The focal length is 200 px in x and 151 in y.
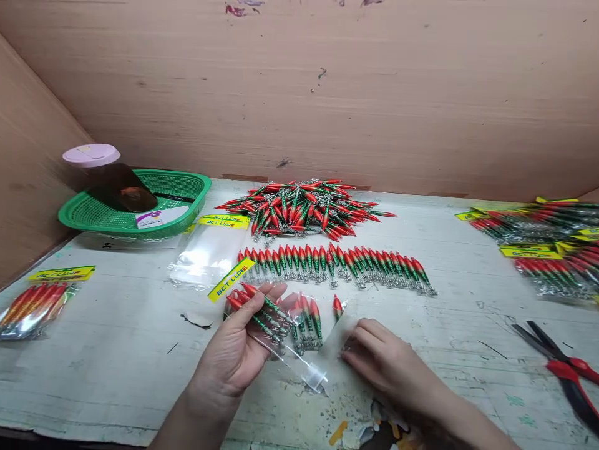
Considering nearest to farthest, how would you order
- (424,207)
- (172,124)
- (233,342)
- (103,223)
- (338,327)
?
(233,342) < (338,327) < (172,124) < (103,223) < (424,207)

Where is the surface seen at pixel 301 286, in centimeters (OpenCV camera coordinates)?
(0.3, 15.6, 37.5)

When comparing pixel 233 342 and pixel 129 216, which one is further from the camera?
pixel 129 216

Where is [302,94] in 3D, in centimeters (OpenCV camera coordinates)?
(0.4, -29.6, 33.9)

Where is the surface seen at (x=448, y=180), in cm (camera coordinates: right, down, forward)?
(36.2, -14.5, 51.9)

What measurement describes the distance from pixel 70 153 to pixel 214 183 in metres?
0.284

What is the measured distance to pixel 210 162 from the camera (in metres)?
0.474

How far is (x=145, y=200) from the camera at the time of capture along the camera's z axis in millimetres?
465

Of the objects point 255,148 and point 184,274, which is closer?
point 184,274

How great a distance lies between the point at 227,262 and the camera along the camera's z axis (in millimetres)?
389

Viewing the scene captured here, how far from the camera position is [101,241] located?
1.324ft

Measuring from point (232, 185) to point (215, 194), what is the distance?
0.192 feet

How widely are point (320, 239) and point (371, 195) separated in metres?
0.250

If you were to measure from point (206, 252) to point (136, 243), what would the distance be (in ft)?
0.576

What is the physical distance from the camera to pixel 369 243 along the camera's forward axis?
0.481 m

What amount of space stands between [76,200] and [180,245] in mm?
261

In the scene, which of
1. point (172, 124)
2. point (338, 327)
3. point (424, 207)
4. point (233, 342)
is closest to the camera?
point (233, 342)

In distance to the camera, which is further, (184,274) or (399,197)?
(399,197)

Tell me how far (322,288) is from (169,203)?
48.1cm

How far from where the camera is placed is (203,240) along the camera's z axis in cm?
41.5

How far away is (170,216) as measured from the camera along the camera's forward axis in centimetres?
44.0

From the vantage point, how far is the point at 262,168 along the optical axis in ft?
1.599

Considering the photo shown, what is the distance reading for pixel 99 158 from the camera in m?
0.323
